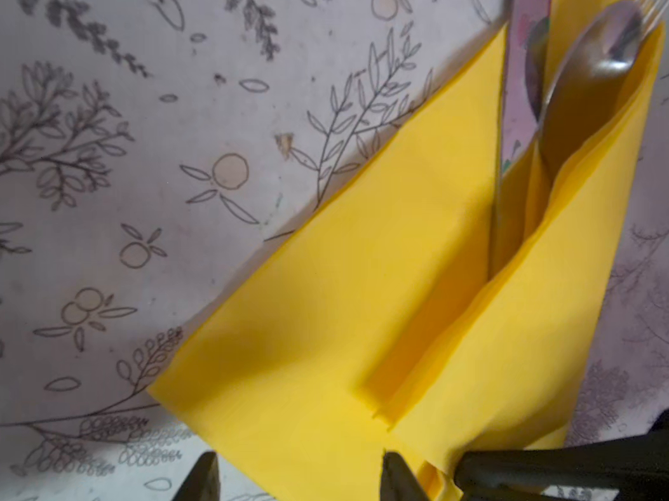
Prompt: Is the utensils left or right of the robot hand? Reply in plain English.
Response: Right, I think.

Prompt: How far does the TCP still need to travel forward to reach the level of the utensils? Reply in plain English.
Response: About 7.7 centimetres, forward only.

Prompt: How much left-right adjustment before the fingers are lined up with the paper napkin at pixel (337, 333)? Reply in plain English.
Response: Probably 1.1 centimetres to the right.

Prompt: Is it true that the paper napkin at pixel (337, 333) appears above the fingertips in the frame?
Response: Yes.

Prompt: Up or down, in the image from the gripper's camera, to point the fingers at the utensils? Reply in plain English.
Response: Up from the camera's view.

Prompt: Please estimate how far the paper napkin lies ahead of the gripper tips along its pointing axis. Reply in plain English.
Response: Still 3.5 centimetres.

